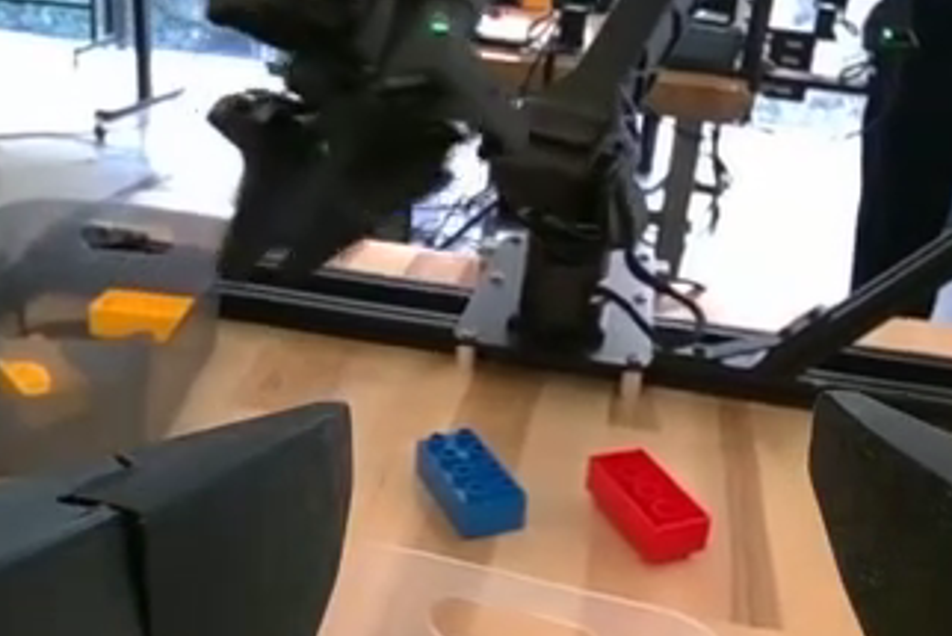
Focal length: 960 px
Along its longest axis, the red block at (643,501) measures 7.1 centimeters.
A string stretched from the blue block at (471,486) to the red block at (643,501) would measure 8.5 centimeters.
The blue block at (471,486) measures 3.5 centimeters across.
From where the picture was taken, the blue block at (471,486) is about 46.8 centimeters away.
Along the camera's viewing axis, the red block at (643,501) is 47.2 centimeters out.
